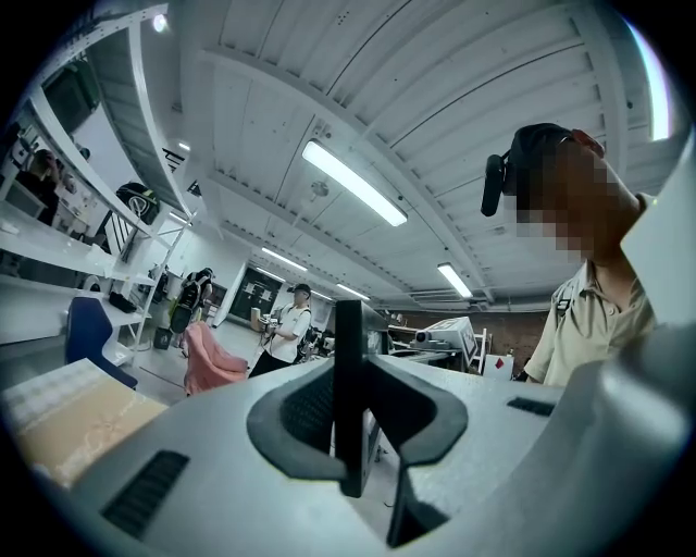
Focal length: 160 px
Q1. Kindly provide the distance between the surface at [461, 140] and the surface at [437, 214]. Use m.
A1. Roughly 0.847 m.

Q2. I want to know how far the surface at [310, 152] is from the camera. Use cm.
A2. Roughly 121.0 cm.

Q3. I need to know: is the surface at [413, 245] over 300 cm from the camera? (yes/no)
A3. No.

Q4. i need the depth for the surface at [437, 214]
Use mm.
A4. Roughly 1734 mm.

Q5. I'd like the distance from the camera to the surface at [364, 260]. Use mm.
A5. Roughly 3439 mm.

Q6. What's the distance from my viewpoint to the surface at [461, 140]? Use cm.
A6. Roughly 103.0 cm.

